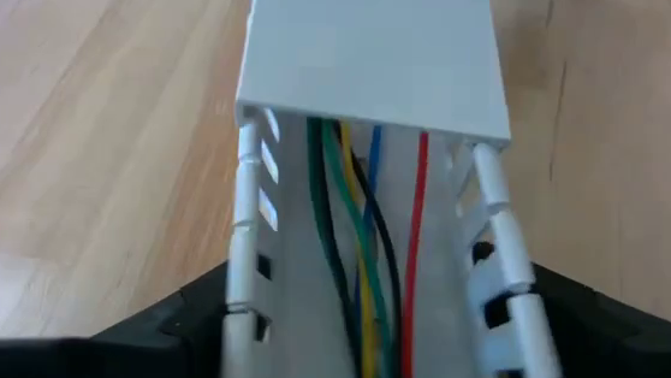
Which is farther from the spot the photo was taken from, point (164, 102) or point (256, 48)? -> Point (164, 102).
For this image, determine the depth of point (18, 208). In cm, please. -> 10.9 centimetres.
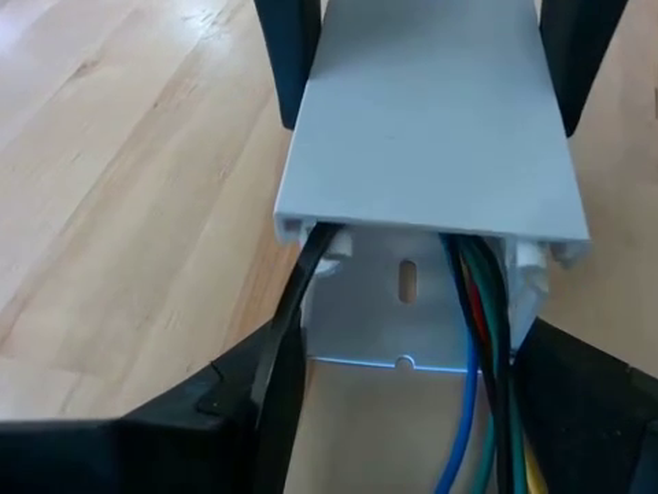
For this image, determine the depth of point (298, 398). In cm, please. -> 9.3 centimetres.
